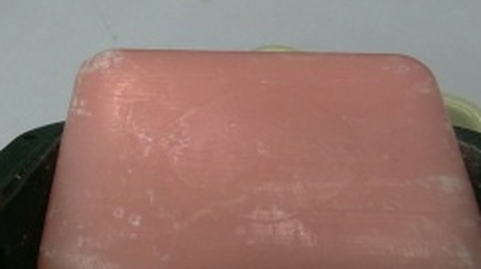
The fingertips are 0.096 metres off the table.
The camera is 0.192 metres above the table.
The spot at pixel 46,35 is 0.000 metres above the table.
